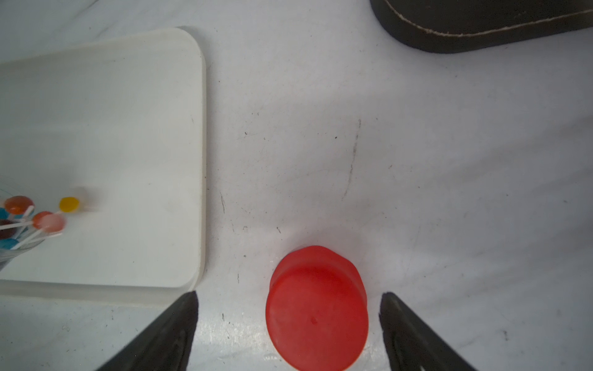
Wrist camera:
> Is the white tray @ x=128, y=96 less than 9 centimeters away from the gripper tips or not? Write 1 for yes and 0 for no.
0
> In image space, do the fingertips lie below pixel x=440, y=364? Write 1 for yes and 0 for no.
0.
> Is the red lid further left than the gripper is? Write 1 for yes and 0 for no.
0
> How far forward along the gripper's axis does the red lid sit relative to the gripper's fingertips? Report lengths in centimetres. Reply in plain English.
The approach-axis offset between the TCP and the red lid is 2.0 centimeters.
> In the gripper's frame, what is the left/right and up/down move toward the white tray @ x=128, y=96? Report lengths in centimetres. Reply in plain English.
In gripper coordinates, pointing the fingers straight at the white tray @ x=128, y=96 calls for a shift of 15.2 centimeters to the left and 7.0 centimeters up.
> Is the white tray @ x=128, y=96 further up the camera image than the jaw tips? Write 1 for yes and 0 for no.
1.
